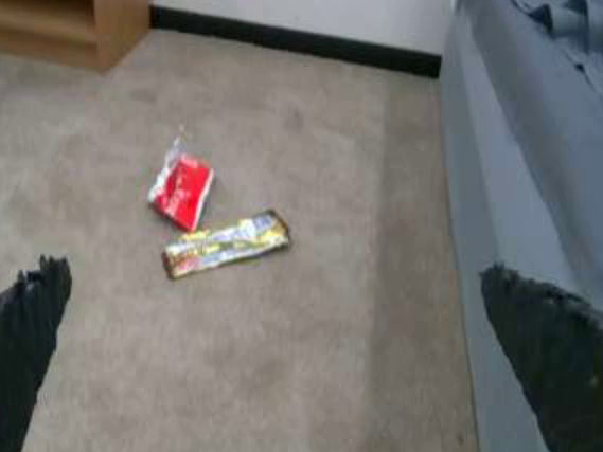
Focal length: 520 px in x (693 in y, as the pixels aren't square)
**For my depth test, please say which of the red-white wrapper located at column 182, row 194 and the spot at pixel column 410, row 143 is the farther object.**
spot at pixel column 410, row 143

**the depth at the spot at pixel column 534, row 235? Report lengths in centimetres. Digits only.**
44.9

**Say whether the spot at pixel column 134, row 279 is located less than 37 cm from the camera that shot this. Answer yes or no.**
no

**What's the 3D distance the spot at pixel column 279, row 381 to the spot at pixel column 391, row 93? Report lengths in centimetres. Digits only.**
86.1

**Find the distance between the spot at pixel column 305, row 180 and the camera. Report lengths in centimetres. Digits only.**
102.2

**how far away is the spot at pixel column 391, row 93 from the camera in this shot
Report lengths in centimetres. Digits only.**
138.1

